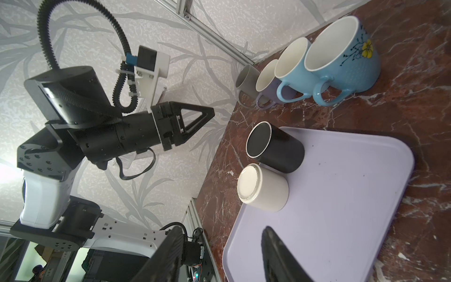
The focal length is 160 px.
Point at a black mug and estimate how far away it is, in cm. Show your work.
Position in the image: (273, 147)
Opposite edges: (249, 134), (302, 161)
Span in pixels = √((302 - 249)² + (161 - 134)²) = 59 px
Physical span ≈ 12.4 cm
Depth = focal length · physical span / span in pixels = 160 · 12.4 / 59 = 33.6 cm
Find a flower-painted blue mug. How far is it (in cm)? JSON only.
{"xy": [342, 57], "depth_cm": 22.8}
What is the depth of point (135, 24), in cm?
66.2
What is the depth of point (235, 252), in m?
0.41
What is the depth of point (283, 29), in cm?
55.5
